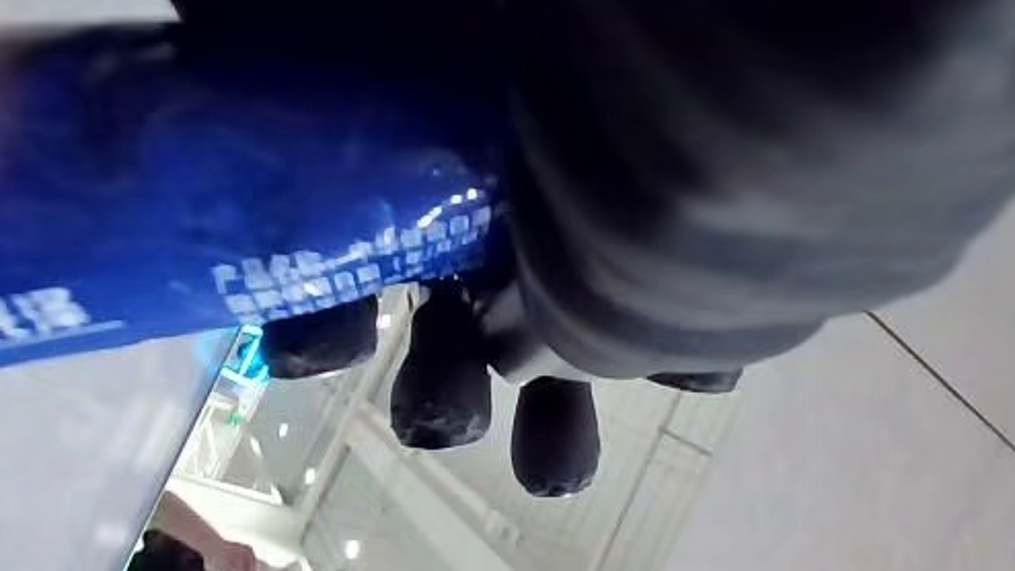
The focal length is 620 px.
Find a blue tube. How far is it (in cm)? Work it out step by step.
Location: (107, 187)
Opposite edges: (173, 27), (182, 330)
Apparent size = √((182 − 173)² + (330 − 27)²) = 303 px
True size ≈ 3.8 cm
Distance = focal length × true size ÷ apparent size = 620 × 3.8 ÷ 303 = 7.8 cm
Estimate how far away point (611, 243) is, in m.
0.08
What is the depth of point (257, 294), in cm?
8.8
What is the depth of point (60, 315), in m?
0.08
